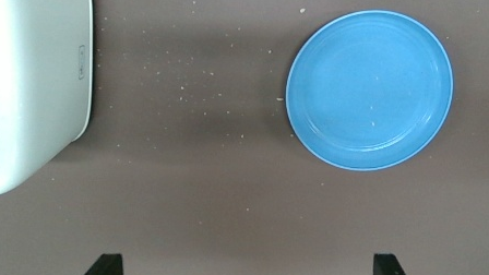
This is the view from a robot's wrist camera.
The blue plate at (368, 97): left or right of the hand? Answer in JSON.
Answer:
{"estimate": "right"}
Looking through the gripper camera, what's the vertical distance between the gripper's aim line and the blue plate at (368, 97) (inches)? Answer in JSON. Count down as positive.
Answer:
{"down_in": -1.5}
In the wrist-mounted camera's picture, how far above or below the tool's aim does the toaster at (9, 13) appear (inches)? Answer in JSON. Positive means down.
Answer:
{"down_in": -4.6}
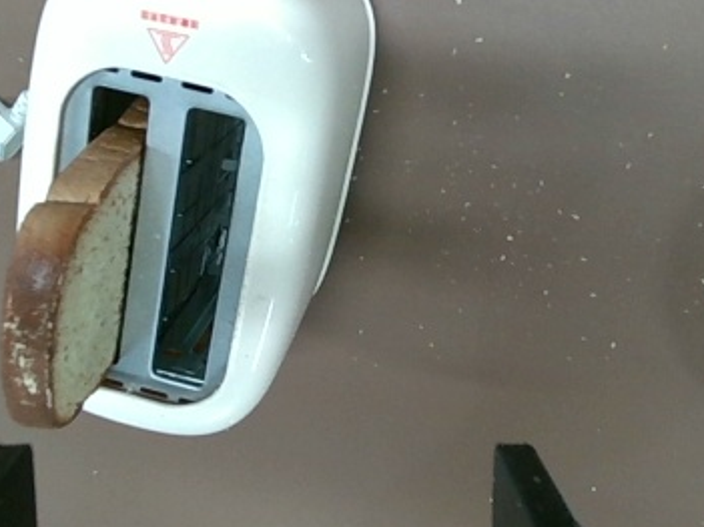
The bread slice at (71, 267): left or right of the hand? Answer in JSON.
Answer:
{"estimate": "left"}
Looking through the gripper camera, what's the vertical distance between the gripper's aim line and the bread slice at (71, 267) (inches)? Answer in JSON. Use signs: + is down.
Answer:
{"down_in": -0.7}
